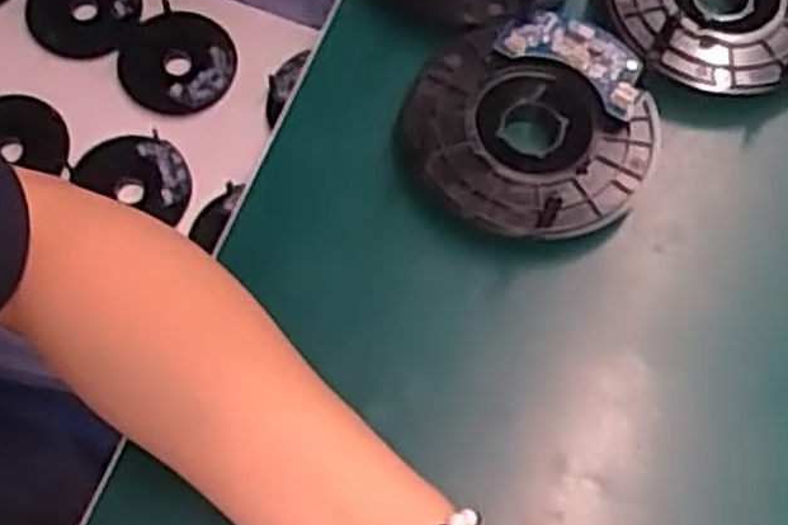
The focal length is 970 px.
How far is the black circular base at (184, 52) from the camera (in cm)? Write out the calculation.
Endpoints: (116, 61), (237, 60)
Physical size ≈ 10.7 cm
Apparent size = √((237 - 116)² + (61 - 60)²) = 121 px
Depth = focal length × physical size / apparent size = 970 × 10.7 / 121 = 85.8 cm
